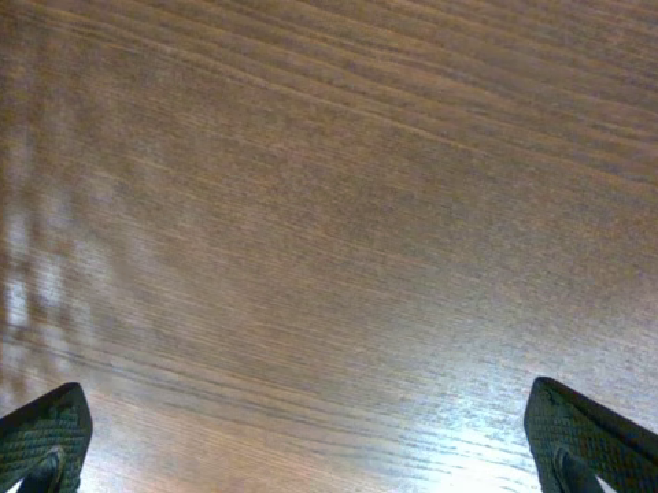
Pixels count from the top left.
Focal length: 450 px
Prompt: The point at [405, 111] is less than 0.3m from camera, true?
Response: yes

Prompt: Compute the depth of the point at [125, 217] in camera coordinates. Report lengths in meters.
Response: Somewhere near 0.205m.

Prompt: Length of the straight line joining the point at [230, 104] and the point at [566, 117]? Report lengths in meters.
Response: Straight line: 0.135m.

Prompt: distance the point at [599, 373] and the point at [269, 171]
Report lengths in meters.
Response: My estimate is 0.176m.

Prompt: For this image, determine the depth of the point at [269, 171]. Report lengths in meters.
Response: I'd estimate 0.193m.

Prompt: Length of the straight line joining the point at [405, 111] and the point at [125, 217]? Report lengths in meters.
Response: Close to 0.135m.

Prompt: Note to self: check how much farther the point at [599, 373] is from the camera than the point at [566, 117]. Report lengths in meters.
Response: Estimated 0.030m.

Prompt: Estimate depth: the point at [77, 129]. Report lengths in meters.
Response: The point at [77, 129] sits about 0.195m away.

